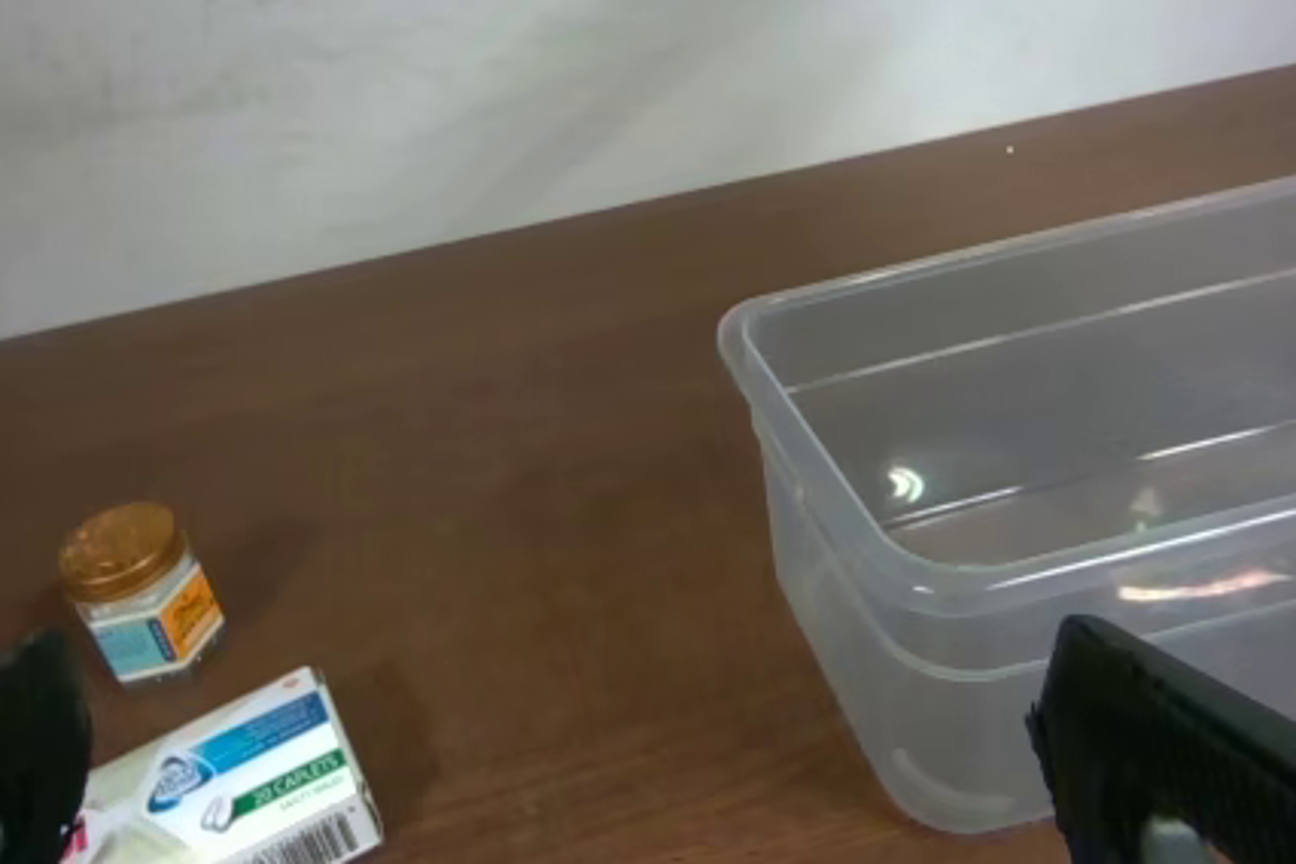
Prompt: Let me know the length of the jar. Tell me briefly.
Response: 5.8 centimetres or so.

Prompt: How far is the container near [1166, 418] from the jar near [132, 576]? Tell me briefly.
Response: Roughly 35.5 centimetres.

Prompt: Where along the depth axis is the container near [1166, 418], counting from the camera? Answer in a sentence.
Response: That's 34.7 centimetres.

